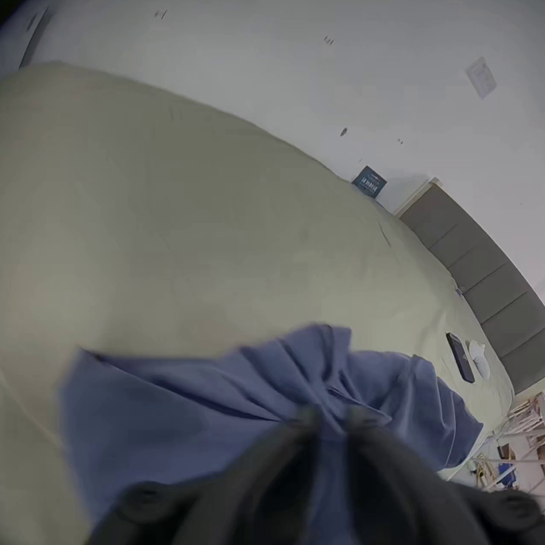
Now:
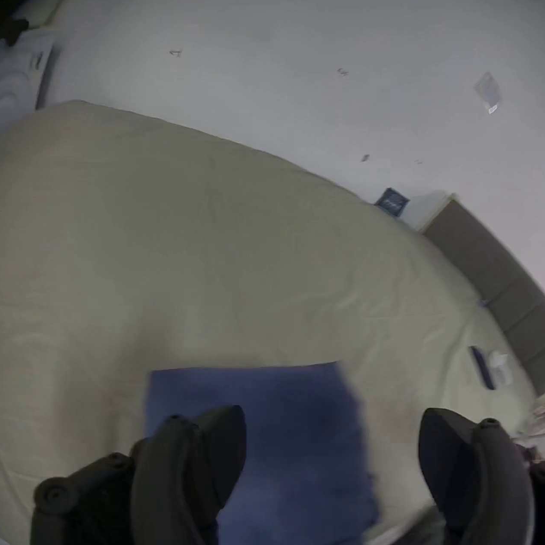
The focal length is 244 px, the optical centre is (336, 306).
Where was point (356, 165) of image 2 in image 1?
[334, 138]
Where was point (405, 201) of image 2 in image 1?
[383, 183]
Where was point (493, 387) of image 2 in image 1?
[471, 379]
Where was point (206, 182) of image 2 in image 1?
[157, 127]
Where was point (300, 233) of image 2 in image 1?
[252, 183]
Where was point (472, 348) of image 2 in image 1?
[449, 336]
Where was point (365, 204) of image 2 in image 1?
[340, 181]
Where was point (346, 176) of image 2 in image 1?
[322, 149]
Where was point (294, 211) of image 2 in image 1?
[251, 165]
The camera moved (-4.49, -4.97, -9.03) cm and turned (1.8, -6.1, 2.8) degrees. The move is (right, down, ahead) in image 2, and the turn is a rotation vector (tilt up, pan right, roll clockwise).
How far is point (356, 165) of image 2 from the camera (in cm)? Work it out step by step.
Same point in image 1: (334, 138)
Lens distortion: too large to triangulate
Depth: about 105.6 cm
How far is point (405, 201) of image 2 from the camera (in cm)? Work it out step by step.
Same point in image 1: (383, 183)
Lens distortion: too large to triangulate
Depth: about 130.8 cm
